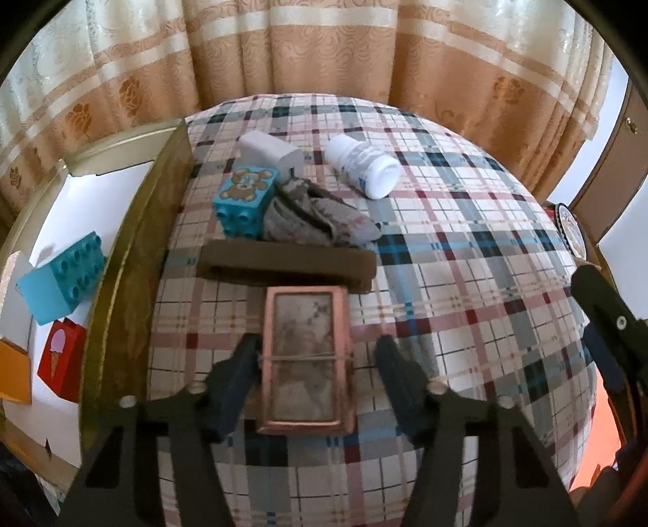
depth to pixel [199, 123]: 0.24 meters
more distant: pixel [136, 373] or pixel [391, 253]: Pixel [391, 253]
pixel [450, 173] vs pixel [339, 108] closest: Pixel [450, 173]
